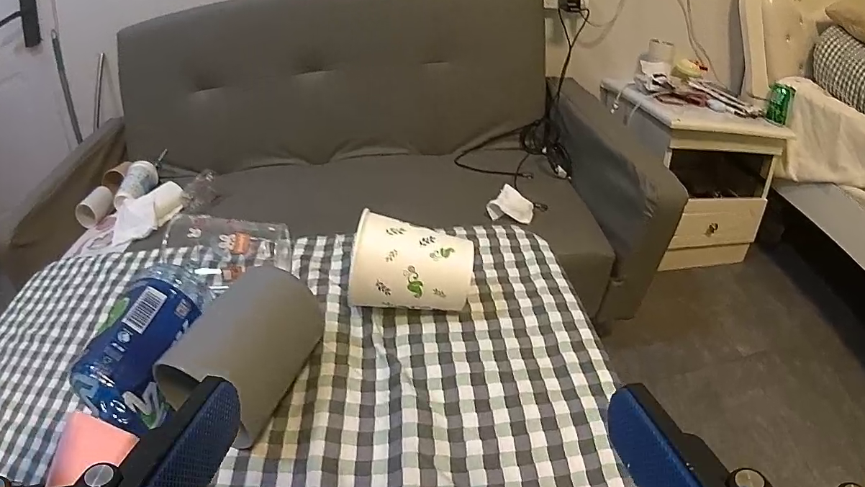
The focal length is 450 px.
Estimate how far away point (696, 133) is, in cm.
89.6
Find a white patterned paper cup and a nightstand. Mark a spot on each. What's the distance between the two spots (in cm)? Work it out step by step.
White patterned paper cup: at (399, 262), depth ≈ 29.5 cm
Nightstand: at (732, 171), depth ≈ 115.4 cm
Difference across the image ≈ 102.5 cm
Depth difference = 115.4 − 29.5 = 85.9 cm
Distance = √(difference across the image² + depth difference²) = √(102.5² + 85.9²) = 133.7 cm
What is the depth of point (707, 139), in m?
0.904
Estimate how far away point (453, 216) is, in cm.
84.2
